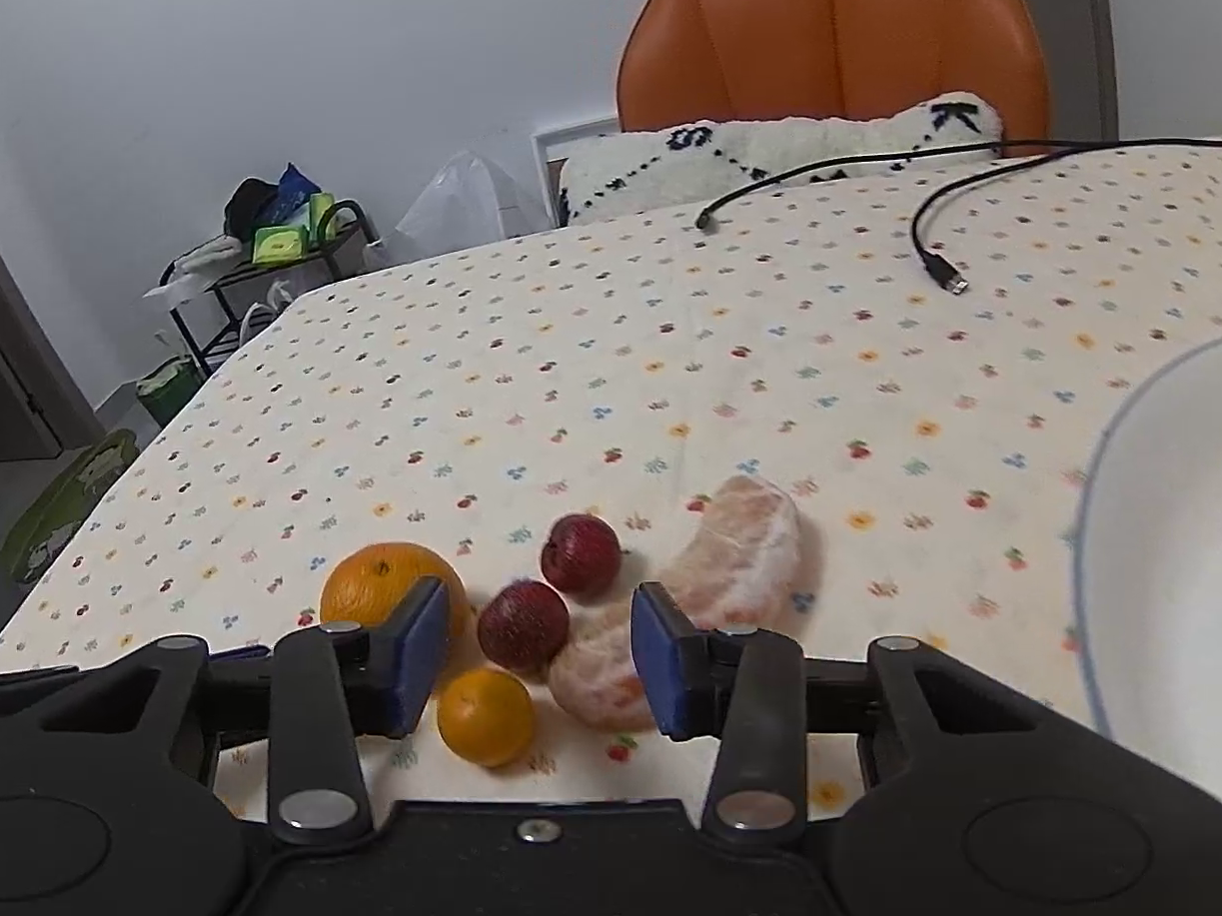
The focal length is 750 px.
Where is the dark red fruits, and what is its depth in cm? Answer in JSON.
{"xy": [524, 627], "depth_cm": 19.2}
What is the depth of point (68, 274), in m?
2.27
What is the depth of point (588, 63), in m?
1.53
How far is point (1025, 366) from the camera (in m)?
0.23
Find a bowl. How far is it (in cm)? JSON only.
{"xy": [1158, 557], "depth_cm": 13.5}
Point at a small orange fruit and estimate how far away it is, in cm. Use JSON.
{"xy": [486, 717], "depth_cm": 17.3}
